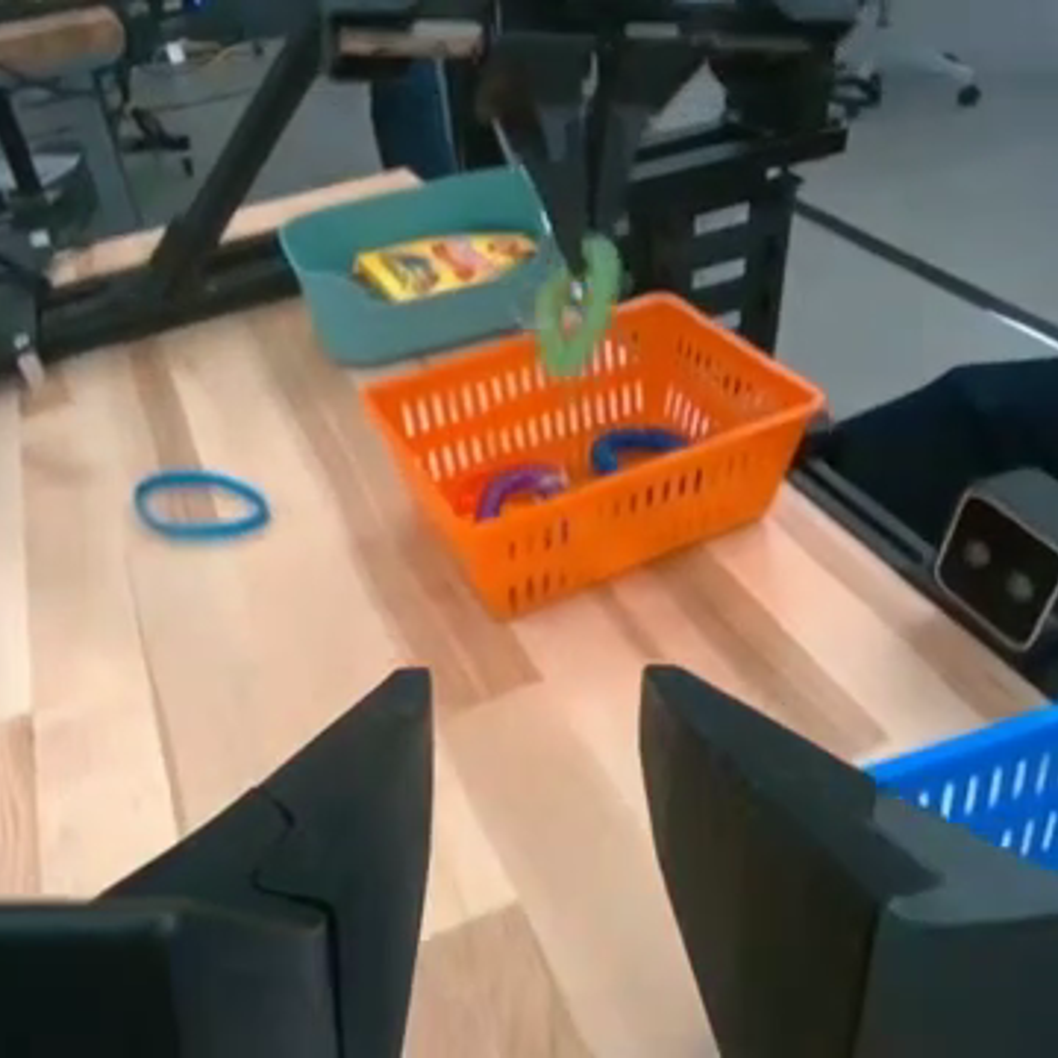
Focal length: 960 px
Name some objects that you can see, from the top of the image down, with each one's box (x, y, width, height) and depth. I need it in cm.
- teal plastic bin: [279, 168, 282, 199]; 51.3 cm
- yellow snack package: [353, 232, 185, 71]; 53.9 cm
- orange plastic basket: [364, 294, 459, 323]; 41.8 cm
- blue ring: [591, 426, 97, 50]; 42.9 cm
- purple ring: [476, 464, 88, 56]; 38.5 cm

